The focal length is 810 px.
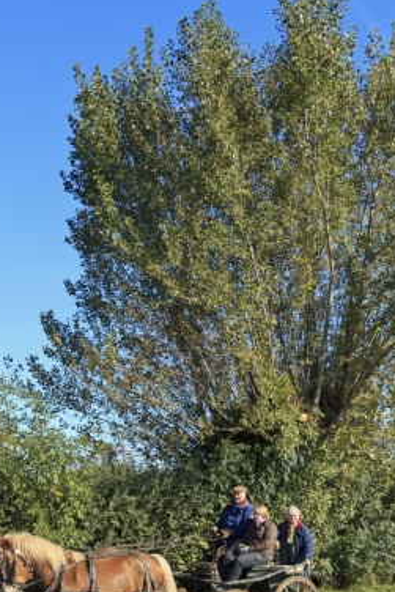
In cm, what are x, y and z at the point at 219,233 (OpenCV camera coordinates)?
(35, -99, 1298)

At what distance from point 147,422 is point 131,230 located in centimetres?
330

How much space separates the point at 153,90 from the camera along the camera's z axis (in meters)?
14.9

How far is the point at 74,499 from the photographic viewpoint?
10.8 m

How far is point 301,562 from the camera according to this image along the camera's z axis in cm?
1043

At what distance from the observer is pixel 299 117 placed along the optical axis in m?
13.6

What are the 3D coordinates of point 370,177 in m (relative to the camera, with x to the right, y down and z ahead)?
(3.06, -2.10, 14.48)

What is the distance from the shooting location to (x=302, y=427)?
13.6 m

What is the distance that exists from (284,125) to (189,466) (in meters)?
6.07

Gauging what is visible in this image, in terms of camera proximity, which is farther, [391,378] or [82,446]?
[391,378]

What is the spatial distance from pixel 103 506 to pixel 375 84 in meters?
8.65

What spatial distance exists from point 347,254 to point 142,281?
11.8ft

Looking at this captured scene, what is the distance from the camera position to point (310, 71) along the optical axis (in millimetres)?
13399

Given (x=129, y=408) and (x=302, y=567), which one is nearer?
(x=302, y=567)

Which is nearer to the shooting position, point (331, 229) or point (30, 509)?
point (30, 509)

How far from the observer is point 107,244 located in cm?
1414

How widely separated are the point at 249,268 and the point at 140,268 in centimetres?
185

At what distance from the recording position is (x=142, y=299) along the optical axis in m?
14.0

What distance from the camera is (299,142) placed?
1365cm

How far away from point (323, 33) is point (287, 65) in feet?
2.59

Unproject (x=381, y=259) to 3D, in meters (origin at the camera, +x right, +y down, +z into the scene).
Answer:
(3.13, -0.62, 13.89)
